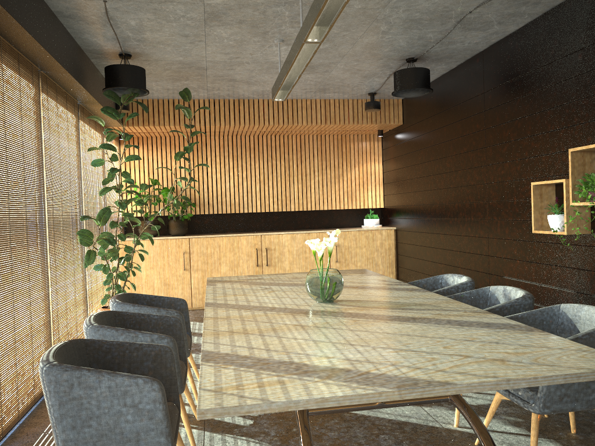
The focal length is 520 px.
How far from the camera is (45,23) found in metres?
4.38

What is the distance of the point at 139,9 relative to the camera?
465cm

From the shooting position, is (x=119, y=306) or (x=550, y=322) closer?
(x=550, y=322)

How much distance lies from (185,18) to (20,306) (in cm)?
298

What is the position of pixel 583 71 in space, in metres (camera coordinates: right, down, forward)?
(2.54, -1.35, 4.58)

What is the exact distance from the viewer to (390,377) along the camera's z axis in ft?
6.87

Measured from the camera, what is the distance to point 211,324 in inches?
128

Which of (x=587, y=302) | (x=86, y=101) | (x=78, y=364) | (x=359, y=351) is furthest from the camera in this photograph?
(x=86, y=101)

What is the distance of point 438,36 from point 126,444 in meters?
5.06

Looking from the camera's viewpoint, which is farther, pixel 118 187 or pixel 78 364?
pixel 118 187

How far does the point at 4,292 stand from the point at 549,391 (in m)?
3.81

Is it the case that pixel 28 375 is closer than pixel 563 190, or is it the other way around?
pixel 28 375

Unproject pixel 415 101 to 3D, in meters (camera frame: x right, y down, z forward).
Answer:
(1.90, -1.97, 8.32)

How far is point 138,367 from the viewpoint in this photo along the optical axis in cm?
308

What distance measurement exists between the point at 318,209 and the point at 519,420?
6.33 meters

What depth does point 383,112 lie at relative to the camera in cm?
881

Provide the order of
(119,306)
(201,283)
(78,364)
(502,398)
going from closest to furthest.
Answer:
(78,364) → (502,398) → (119,306) → (201,283)

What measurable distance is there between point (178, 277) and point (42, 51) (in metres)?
5.01

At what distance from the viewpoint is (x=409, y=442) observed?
3.55m

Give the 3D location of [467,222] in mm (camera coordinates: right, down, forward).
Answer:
(2234, -4, 6774)

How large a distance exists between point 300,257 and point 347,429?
214 inches

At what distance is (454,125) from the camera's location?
7019 millimetres

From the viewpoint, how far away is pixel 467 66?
6.62 metres
